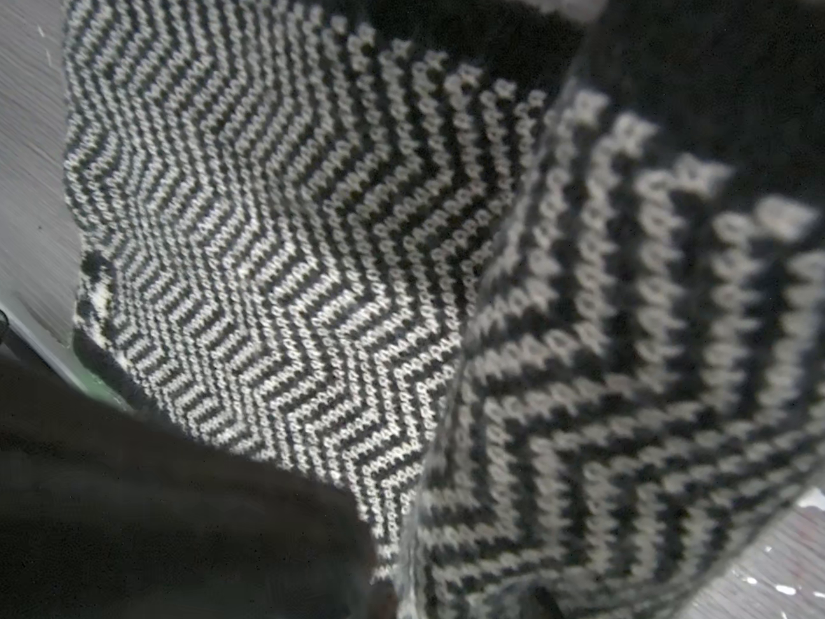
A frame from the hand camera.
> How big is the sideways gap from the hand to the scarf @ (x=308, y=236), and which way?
left 5.9 cm
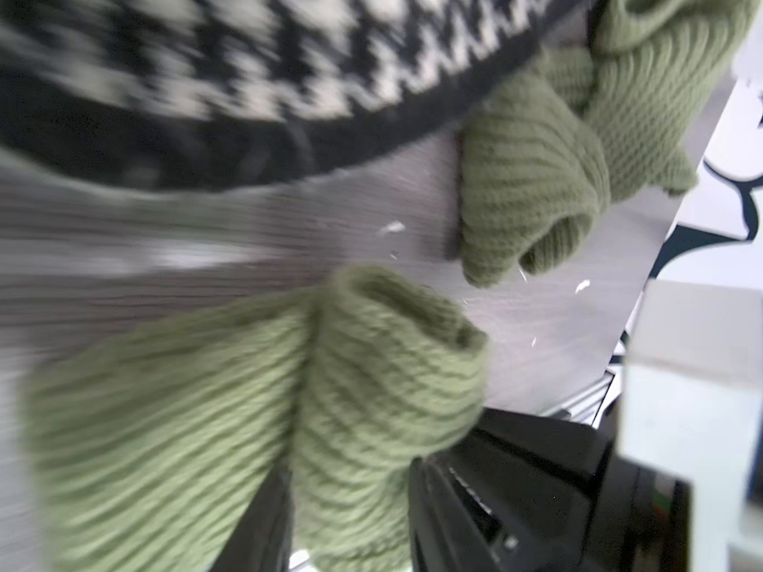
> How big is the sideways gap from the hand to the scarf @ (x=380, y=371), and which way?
right 1.0 cm
